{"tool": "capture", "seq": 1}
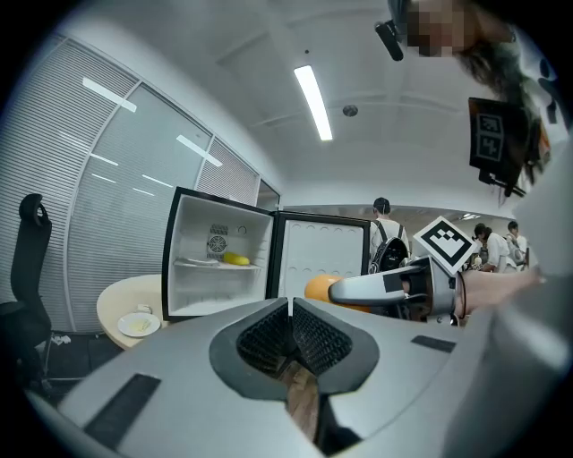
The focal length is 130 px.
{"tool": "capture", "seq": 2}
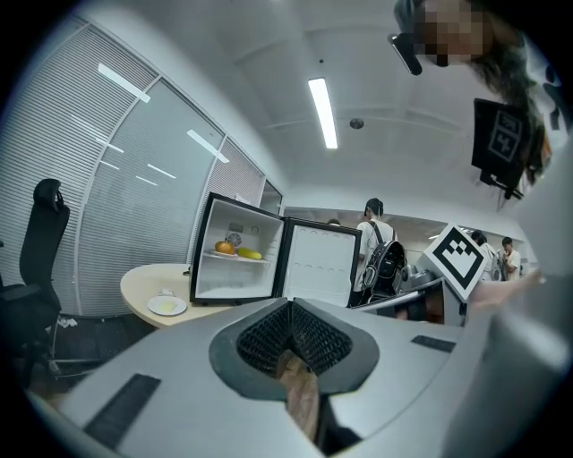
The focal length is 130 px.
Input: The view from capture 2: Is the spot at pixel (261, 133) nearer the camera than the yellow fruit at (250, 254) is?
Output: no
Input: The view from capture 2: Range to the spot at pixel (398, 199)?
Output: roughly 7.6 feet
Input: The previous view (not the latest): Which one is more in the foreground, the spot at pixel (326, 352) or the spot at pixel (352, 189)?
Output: the spot at pixel (326, 352)
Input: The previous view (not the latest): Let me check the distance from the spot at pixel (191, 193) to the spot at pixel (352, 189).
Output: roughly 9.2 feet
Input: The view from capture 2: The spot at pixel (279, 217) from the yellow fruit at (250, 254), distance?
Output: roughly 0.8 feet
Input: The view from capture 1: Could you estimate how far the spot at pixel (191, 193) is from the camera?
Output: roughly 1.3 feet
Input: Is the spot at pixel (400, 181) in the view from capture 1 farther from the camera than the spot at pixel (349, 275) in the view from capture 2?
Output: yes
